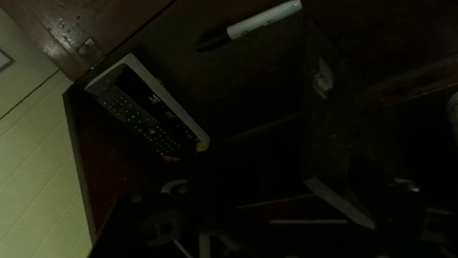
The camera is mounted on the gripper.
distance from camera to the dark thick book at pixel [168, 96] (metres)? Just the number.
0.415
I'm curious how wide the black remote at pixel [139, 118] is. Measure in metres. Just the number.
0.086
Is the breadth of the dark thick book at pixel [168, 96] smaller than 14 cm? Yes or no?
yes
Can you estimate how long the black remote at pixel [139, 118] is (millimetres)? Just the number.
178
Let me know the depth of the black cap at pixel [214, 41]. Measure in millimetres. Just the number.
326
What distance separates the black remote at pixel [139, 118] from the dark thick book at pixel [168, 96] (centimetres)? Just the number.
5.6
